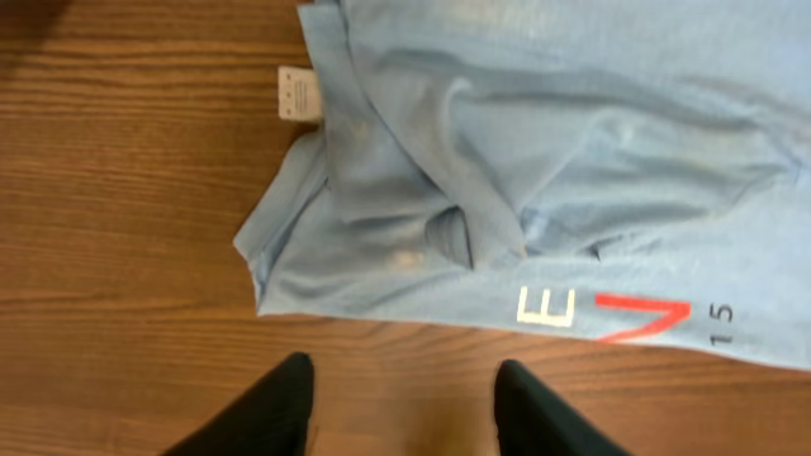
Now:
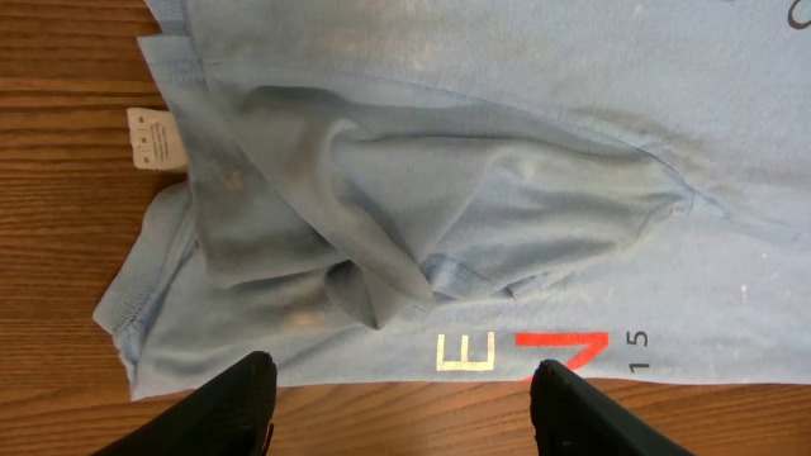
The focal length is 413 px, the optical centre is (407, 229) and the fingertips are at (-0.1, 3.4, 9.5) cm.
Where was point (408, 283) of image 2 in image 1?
[505, 230]
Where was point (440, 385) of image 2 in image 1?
[518, 336]
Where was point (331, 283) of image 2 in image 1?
[433, 228]
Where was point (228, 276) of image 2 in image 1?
[351, 212]
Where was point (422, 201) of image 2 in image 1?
[525, 156]
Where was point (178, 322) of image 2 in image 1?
[301, 251]
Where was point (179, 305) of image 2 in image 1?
[303, 238]
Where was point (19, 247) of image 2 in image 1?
[186, 180]
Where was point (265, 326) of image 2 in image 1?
[372, 262]
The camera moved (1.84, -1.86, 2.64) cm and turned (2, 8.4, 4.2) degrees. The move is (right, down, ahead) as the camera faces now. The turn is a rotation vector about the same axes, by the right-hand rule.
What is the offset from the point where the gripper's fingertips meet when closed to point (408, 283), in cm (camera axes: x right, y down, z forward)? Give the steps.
In image 1: (505, 230)
Lens distortion: small
Corrected for the turn = (505, 230) rotated by (-2, -8.4, -4.2) degrees = (443, 239)
Disparity in y = 239 - 283 = -44 px
Pixels from centre = 239 - 229 = 10 px
Depth = (focal length * move down - pixels from centre * move ahead) / disparity = (413 * (-1.86) - 10 * 2.64) / (-44) = (-768.18 - 26.4) / (-44) = -794.58 / (-44) = 18.1 cm
Right of the camera = (x - centre x) * depth / focal length = (408 - 407) * 18.1 / 413 = 0.0 cm
Down from the camera = (y - centre y) * depth / focal length = (283 - 229) * 18.1 / 413 = 2.4 cm
From the fingertips = (right, down, depth) - fingertips = (0.0, 2.4, 18.1) - (-0.1, 3.4, 9.5) = (0.1, -1.0, 8.6) cm
If I closed now, would that point be between the fingertips? no
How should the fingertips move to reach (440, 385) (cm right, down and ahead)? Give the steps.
In image 1: (518, 336)
Lens distortion: small
Corrected for the turn = (518, 336) rotated by (-2, -8.4, -4.2) degrees = (464, 342)
Disparity in y = 342 - 385 = -43 px
Pixels from centre = 342 - 229 = 113 px
Depth = (focal length * move down - pixels from centre * move ahead) / disparity = (413 * (-1.86) - 113 * 2.64) / (-43) = (-768.18 - 298.32) / (-43) = -1066.5 / (-43) = 24.8 cm
Right of the camera = (x - centre x) * depth / focal length = (440 - 407) * 24.8 / 413 = 2.0 cm
Down from the camera = (y - centre y) * depth / focal length = (385 - 229) * 24.8 / 413 = 9.4 cm
From the fingertips = (right, down, depth) - fingertips = (2.0, 9.4, 24.8) - (-0.1, 3.4, 9.5) = (2.1, 6.0, 15.3) cm
If I closed now, would that point be between the fingertips? no
